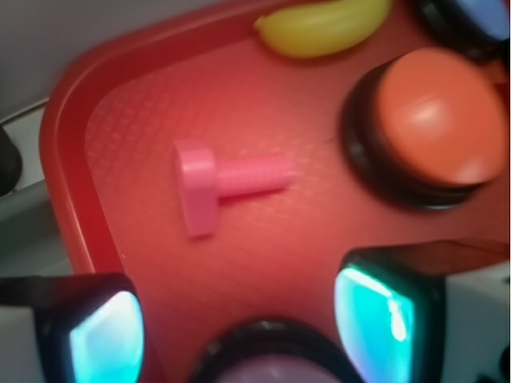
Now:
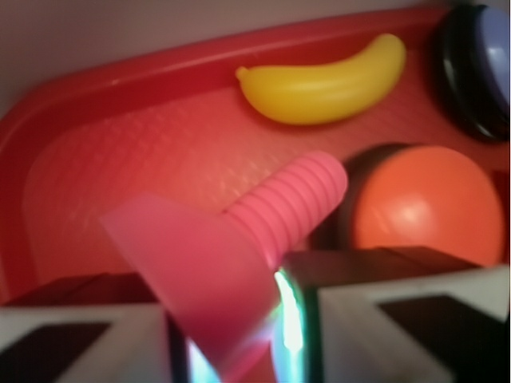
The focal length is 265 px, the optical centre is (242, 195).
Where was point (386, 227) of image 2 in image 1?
[398, 109]
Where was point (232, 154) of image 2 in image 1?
[260, 88]
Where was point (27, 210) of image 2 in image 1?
[90, 154]
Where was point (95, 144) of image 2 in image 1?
[144, 94]
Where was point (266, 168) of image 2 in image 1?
[290, 96]
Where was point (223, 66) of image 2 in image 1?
[244, 17]
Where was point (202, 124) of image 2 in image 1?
[231, 68]
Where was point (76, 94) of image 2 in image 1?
[126, 51]
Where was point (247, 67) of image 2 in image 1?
[264, 14]
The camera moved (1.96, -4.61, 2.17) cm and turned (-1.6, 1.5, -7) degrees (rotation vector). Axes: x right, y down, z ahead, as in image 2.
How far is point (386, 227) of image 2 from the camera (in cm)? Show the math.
Same point in image 1: (398, 109)
Lens distortion: too large to triangulate
Estimated depth ≈ 9.7 cm
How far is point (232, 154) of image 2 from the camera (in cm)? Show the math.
Same point in image 1: (260, 88)
Lens distortion: small
Without the rotation = (260, 88) rotated by (1.6, -1.5, 7) degrees = (267, 82)
Disparity in y = 82 - 154 = -72 px
Pixels from centre = 82 - 195 = -113 px
Depth = (focal length * move down - pixels from centre * move ahead) / disparity = (265 * (-4.61) - (-113) * 2.17) / (-72) = (-1221.65 - (-245.21)) / (-72) = -976.44 / (-72) = 13.6 cm
